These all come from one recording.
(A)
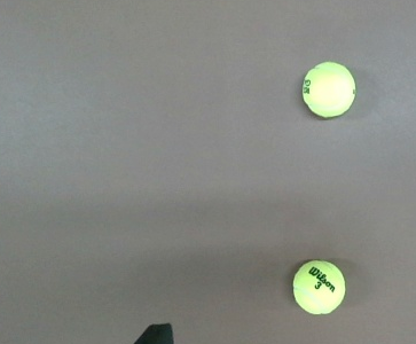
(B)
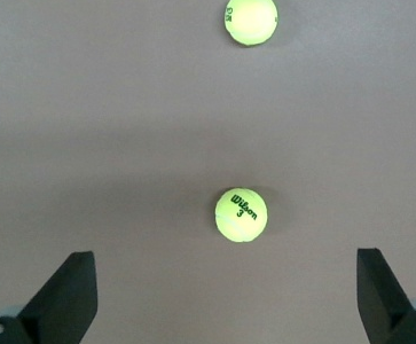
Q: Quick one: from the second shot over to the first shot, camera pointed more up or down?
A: Up.
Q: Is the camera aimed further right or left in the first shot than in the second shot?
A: Left.
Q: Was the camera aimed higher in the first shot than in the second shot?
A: Yes.
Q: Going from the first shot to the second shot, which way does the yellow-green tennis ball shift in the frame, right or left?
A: Left.
